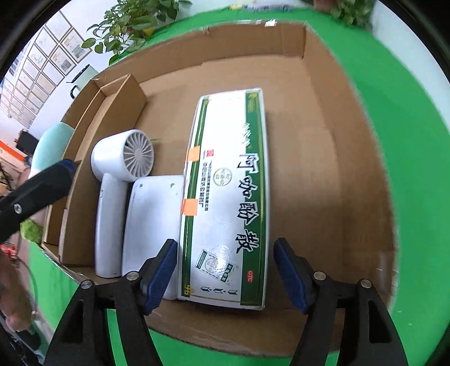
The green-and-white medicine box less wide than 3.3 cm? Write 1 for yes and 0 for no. 0
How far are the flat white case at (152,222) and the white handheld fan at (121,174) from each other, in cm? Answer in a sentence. That's roughly 5.2 cm.
